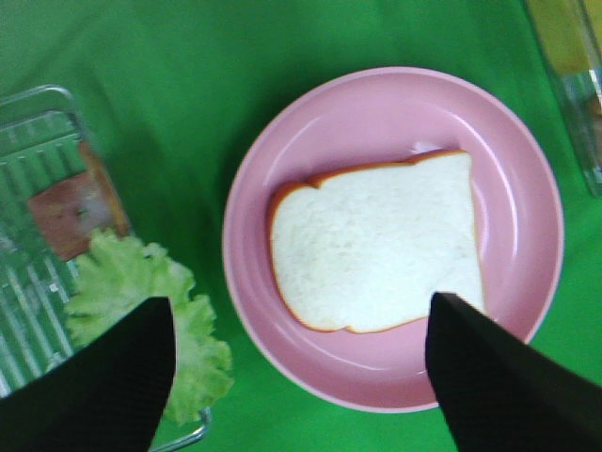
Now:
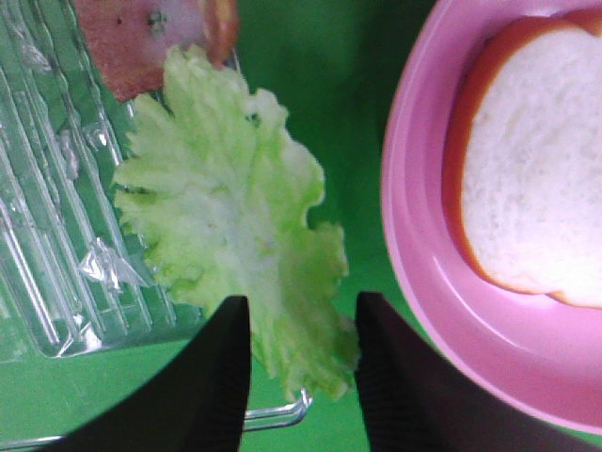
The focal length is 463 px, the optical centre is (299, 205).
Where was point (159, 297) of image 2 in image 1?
hidden
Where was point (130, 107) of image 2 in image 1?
[71, 264]
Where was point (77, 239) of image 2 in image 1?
[41, 357]
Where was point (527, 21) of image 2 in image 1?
[287, 184]
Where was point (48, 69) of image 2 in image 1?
[15, 250]
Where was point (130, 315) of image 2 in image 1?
hidden
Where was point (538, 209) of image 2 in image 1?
[319, 280]
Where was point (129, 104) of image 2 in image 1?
[70, 262]
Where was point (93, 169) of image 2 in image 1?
[49, 306]
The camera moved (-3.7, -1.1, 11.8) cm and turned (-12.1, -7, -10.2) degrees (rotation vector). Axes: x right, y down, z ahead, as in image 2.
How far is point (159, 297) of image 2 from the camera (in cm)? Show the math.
In image 1: hidden, so can't triangulate
Estimated depth ≈ 19.9 cm
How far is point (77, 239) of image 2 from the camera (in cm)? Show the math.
In image 1: (41, 357)
Lens distortion: small
Without the rotation = (41, 357) rotated by (12.1, 7, 10.2) degrees = (106, 211)
Parallax in x = 106 − 77 = 29 px
Pixels from centre = 106 − 299 = -193 px
Depth = (focal length × move right − pixels from centre × move ahead) ÷ parallax = (463 × (-3.7) − (-193) × 11.8) ÷ 29 = (-1713.1 − (-2277.4)) ÷ 29 = 564.3 ÷ 29 = 19.5 cm
